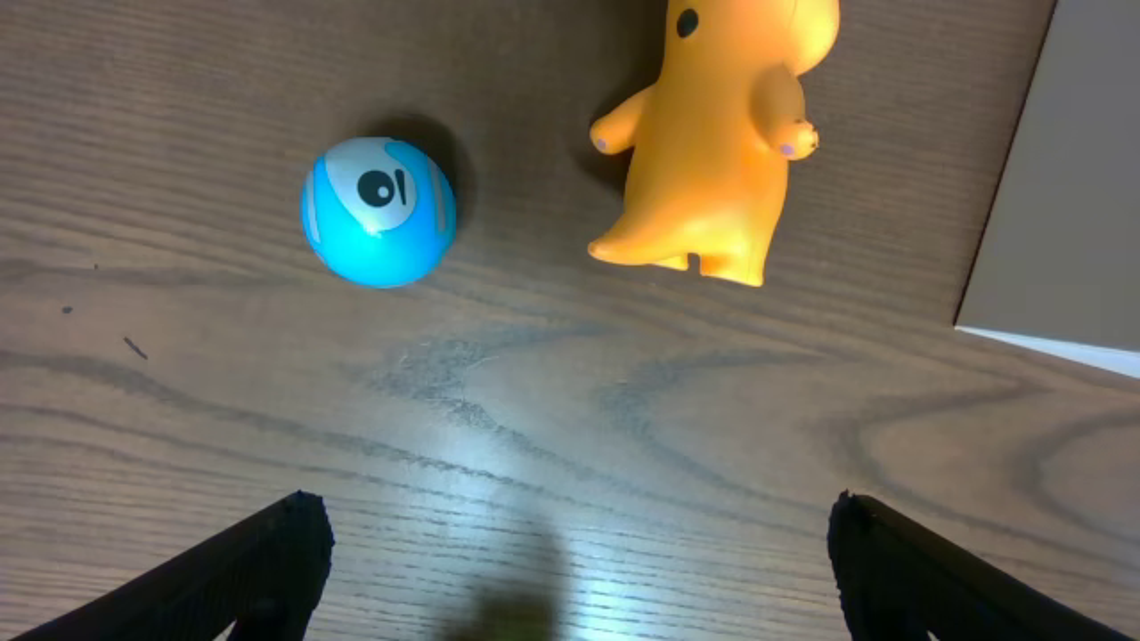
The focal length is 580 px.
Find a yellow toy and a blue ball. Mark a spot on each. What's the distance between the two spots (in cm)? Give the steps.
Yellow toy: at (715, 127), depth ~ 20.6 cm
Blue ball: at (378, 198), depth ~ 20.5 cm
Gap in the image plane ~ 12.2 cm
Depth gap = 20.6 - 20.5 = 0.1 cm
Distance = sqrt(gap in the image plane**2 + depth gap**2) = sqrt(12.2**2 + 0.1**2) = 12.2 cm
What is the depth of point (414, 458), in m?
0.273
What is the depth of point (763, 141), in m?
0.201
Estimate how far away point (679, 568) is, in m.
0.285
